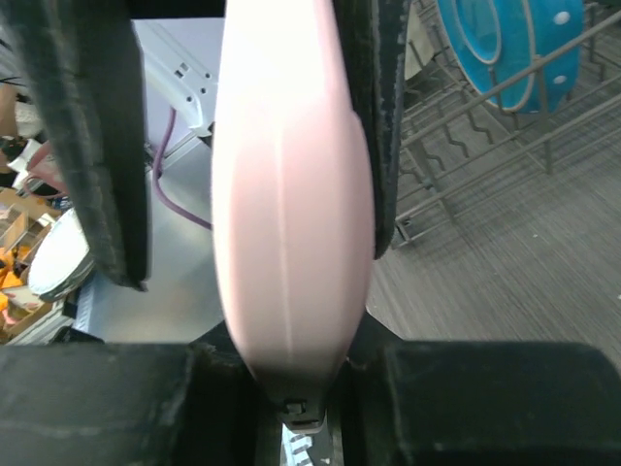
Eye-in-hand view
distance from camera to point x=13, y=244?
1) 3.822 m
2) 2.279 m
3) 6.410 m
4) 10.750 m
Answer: 2
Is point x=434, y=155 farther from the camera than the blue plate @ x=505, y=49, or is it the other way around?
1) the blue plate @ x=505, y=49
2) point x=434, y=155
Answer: 2
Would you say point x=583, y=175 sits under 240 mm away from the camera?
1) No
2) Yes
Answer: 1
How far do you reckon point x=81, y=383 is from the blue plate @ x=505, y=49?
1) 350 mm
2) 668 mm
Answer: 1
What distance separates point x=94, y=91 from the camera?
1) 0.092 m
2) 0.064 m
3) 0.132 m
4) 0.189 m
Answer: 2
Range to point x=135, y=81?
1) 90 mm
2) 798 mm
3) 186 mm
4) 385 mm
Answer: 1
